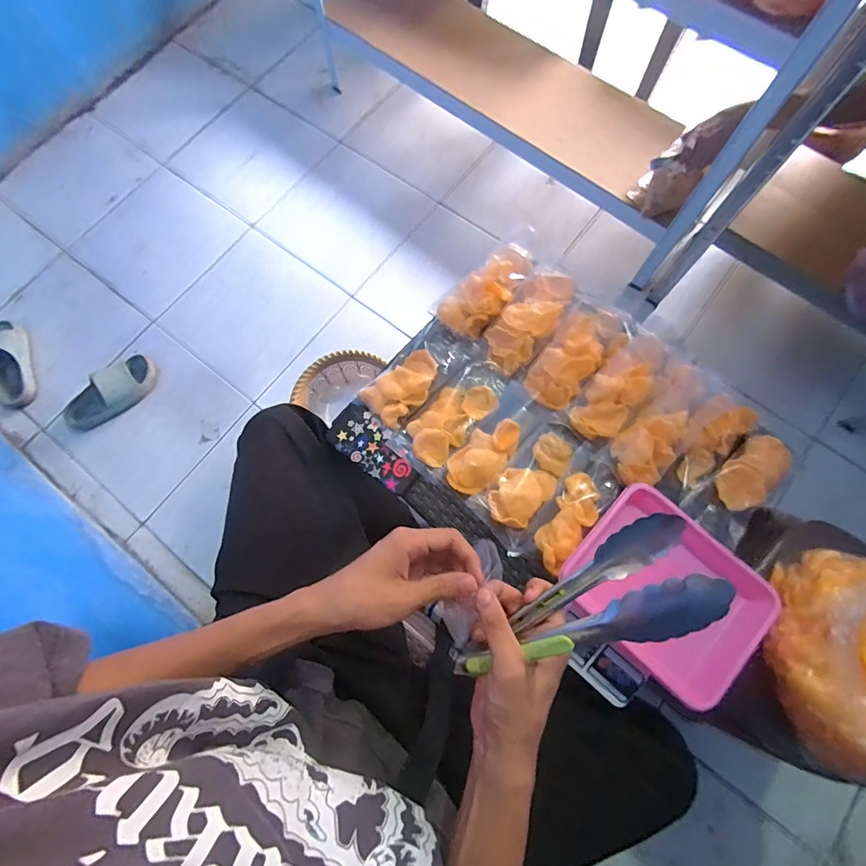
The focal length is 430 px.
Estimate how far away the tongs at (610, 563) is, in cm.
35.0
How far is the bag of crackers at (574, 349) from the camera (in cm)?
65.7
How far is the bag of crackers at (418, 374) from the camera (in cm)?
66.4
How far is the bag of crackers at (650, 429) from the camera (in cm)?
62.8
